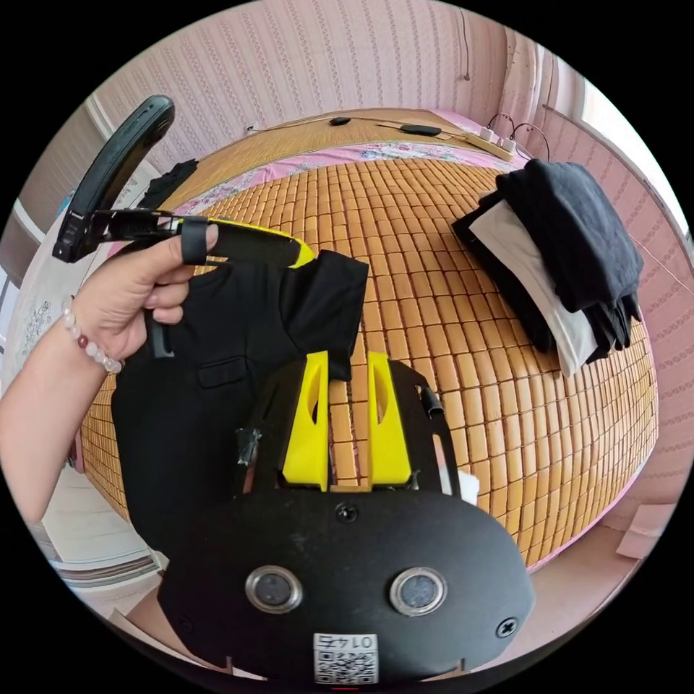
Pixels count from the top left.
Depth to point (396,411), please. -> 7.8 cm
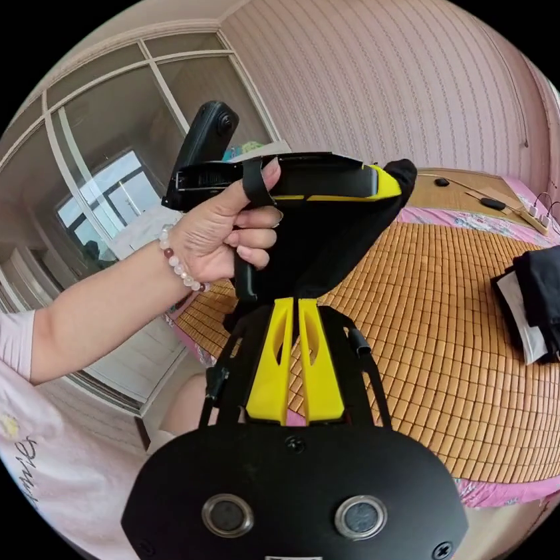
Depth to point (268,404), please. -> 5.7 cm
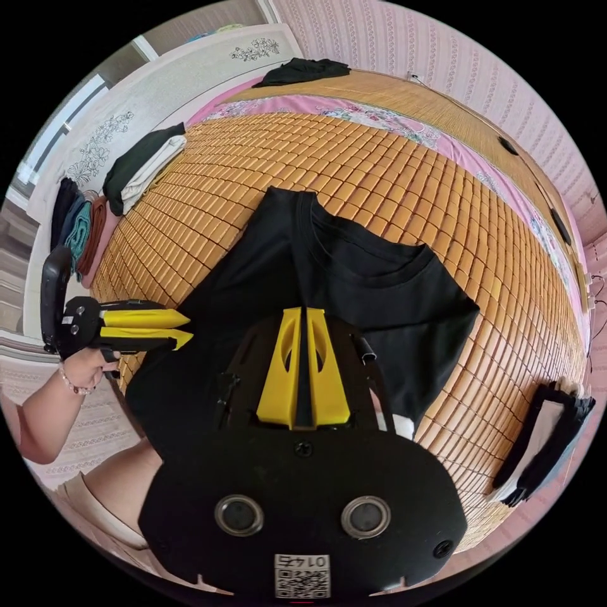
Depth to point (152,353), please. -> 22.5 cm
